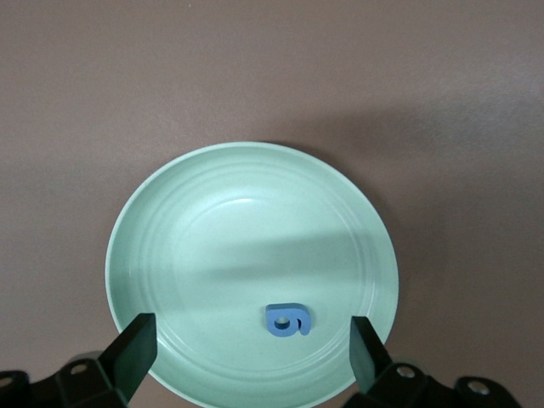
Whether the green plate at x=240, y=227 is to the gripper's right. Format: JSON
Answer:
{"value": false}
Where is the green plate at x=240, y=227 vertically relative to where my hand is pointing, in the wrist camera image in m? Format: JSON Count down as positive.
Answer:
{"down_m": -0.042}
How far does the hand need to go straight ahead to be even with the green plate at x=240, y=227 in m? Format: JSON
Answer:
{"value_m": 0.076}
